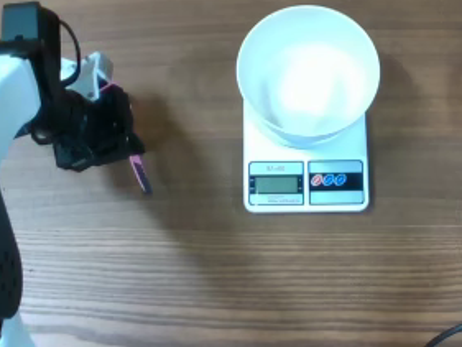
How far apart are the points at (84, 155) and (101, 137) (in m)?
0.03
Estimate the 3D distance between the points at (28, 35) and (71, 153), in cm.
15.0
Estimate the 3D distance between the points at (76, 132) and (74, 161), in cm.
5.6
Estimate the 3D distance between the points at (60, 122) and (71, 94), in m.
0.04
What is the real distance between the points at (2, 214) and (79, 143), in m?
0.31
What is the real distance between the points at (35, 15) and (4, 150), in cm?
22.0
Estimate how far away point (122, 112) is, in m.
0.82
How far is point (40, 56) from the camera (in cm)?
69.1
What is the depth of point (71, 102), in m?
0.79
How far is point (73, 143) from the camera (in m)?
0.81
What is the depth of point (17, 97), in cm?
63.3
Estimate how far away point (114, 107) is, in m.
0.83
